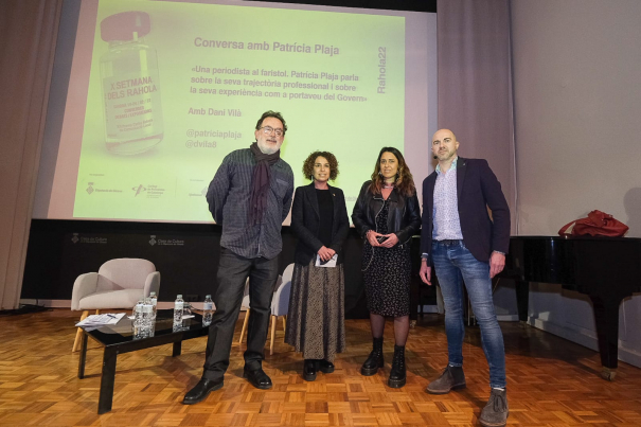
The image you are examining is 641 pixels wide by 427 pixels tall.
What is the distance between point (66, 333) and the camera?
323 centimetres

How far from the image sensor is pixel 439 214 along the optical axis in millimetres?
1974

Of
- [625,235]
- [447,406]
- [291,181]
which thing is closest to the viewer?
[447,406]

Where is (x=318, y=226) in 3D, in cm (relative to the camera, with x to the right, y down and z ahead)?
(-1, 9, 227)

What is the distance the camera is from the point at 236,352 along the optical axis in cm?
278

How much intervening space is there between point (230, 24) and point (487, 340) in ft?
14.6

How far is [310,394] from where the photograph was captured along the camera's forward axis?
6.45ft

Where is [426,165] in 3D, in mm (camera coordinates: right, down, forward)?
(1355, -610, 4324)

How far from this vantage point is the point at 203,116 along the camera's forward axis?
413cm

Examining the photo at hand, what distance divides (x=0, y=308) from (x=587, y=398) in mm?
5735

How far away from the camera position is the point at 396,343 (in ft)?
7.07

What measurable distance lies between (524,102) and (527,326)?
2.76 meters

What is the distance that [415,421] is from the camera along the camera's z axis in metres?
1.67

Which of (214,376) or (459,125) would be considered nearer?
(214,376)

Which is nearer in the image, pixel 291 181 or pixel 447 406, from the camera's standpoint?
pixel 447 406

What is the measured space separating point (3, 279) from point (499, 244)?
209 inches

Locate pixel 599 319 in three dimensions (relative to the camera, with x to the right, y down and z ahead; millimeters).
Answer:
(1856, 706, 2252)

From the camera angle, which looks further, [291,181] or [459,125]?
[459,125]

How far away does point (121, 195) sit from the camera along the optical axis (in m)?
3.99

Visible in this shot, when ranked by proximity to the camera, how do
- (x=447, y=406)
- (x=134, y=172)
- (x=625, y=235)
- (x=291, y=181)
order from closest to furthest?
(x=447, y=406) → (x=291, y=181) → (x=625, y=235) → (x=134, y=172)

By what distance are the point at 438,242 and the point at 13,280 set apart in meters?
4.93

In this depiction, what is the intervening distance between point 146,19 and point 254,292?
158 inches

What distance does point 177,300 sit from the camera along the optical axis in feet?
8.02
